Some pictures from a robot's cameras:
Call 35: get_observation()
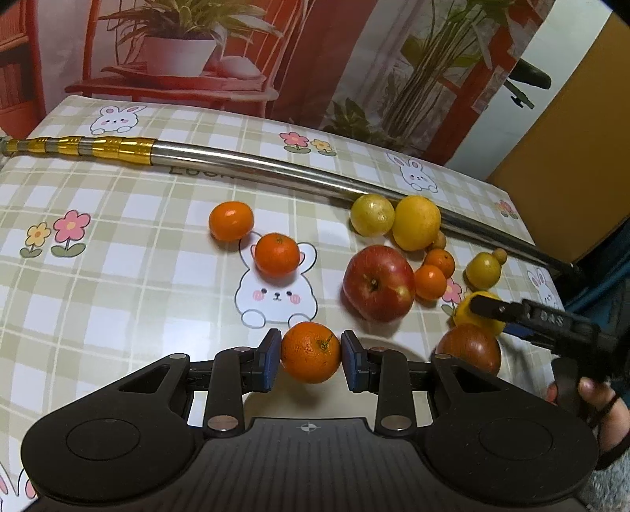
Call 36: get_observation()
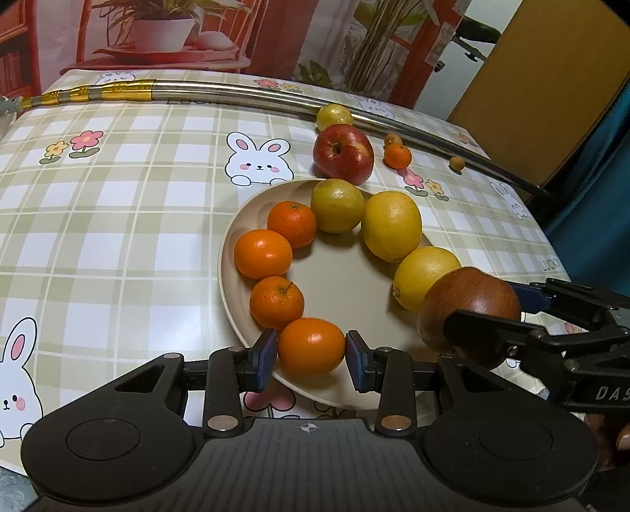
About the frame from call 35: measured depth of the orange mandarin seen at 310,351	133 mm.
